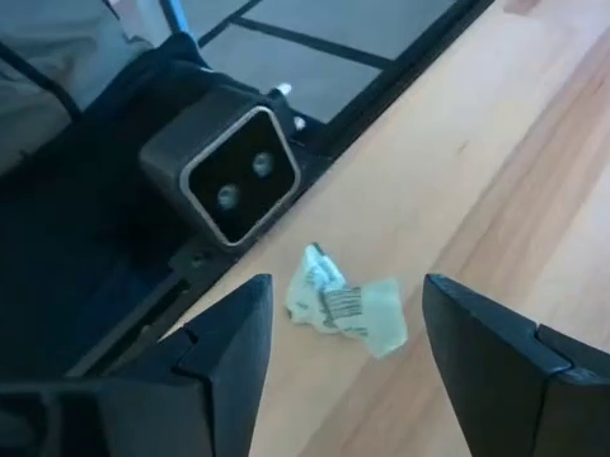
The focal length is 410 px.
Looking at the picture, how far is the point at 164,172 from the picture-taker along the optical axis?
134mm

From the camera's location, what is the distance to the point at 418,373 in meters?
0.13

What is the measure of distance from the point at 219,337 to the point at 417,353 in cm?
8.4

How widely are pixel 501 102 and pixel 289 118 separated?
10.2 cm

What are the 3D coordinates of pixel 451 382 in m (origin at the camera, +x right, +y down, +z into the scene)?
(0.032, 0.034, 0.090)

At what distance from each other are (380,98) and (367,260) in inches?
3.75

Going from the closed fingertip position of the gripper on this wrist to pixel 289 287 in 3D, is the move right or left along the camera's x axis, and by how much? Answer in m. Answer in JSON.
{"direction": "left", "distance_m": 0.020}

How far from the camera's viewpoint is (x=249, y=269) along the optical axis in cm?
16.8

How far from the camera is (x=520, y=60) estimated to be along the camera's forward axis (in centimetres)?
20.2

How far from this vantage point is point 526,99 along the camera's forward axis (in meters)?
0.19

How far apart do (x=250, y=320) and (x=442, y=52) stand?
0.20 metres

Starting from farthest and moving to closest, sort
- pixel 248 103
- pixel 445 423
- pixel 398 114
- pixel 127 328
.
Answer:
pixel 398 114
pixel 127 328
pixel 248 103
pixel 445 423

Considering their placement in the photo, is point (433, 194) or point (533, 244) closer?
point (533, 244)

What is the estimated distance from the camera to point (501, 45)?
0.21 meters

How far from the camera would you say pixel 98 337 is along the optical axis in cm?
17.4

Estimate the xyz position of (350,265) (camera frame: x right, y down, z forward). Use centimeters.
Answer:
(1.7, 1.4, 15.8)

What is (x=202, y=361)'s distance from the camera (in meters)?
0.06

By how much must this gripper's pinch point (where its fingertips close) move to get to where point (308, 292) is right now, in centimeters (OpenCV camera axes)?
(-1.3, 0.4, 3.4)

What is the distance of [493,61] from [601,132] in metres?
0.07

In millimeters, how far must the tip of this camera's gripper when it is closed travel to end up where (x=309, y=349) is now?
43

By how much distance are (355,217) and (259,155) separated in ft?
0.15

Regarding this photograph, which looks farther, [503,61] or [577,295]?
[503,61]

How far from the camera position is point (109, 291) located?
0.19 metres

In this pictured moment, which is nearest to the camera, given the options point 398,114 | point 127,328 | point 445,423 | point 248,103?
point 445,423

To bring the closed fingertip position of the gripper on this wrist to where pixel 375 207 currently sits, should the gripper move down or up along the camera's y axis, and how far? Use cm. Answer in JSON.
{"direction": "up", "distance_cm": 2.7}

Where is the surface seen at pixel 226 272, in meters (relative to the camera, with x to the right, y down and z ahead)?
(-0.032, 0.018, 0.169)

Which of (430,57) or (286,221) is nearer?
(286,221)
